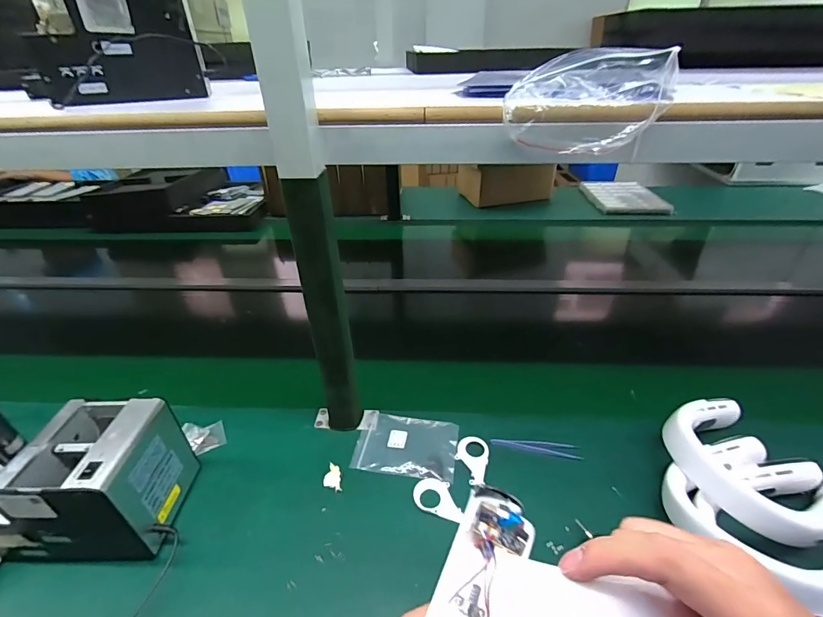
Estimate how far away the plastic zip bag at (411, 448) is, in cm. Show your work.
Edge pixels: (357, 439), (456, 453)
True span ≈ 15.0 cm
Span in pixels = √((456 − 357)² + (453 − 439)²) = 100 px
Focal length ≈ 390 px
Depth = focal length × true span / span in pixels = 390 × 15.0 / 100 = 58.5 cm
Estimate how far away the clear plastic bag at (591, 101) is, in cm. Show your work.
Edge pixels: (503, 100), (674, 98)
True span ≈ 17.1 cm
Span in pixels = √((674 − 503)² + (100 − 98)²) = 171 px
Depth = focal length × true span / span in pixels = 390 × 17.1 / 171 = 39.0 cm
